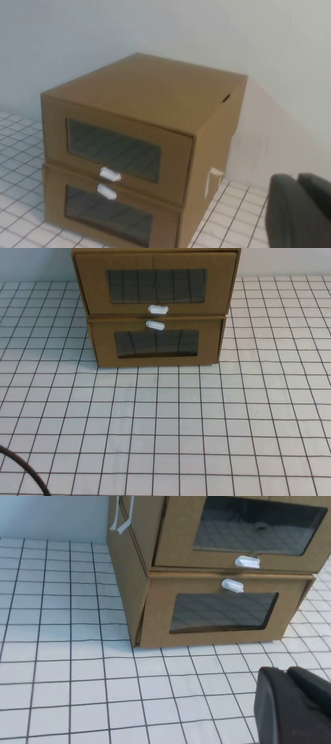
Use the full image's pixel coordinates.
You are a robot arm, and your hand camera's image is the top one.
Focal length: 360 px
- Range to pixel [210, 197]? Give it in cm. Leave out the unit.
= 79.7
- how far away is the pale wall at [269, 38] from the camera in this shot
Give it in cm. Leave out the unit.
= 76.6
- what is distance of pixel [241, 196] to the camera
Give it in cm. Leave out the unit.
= 86.3
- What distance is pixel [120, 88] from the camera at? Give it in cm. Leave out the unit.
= 66.3
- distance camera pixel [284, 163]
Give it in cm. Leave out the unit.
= 85.2
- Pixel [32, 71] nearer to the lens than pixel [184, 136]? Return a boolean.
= False
